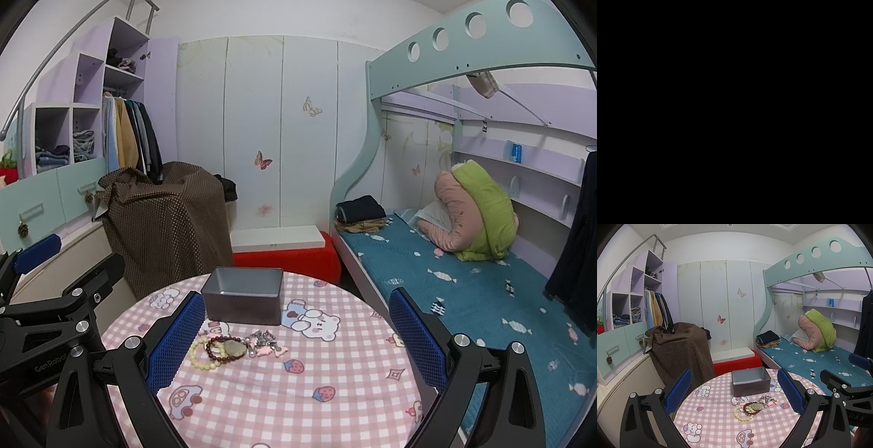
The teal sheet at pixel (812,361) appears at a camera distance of 0.987 m.
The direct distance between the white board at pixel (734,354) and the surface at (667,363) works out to 0.958 m.
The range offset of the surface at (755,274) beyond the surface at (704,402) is 1.178 m.
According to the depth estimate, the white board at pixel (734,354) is 1.563 m from the camera.
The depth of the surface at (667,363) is 0.825 m.
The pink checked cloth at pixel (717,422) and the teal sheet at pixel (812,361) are 1.195 m apart.
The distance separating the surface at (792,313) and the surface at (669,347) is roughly 2.057 m.
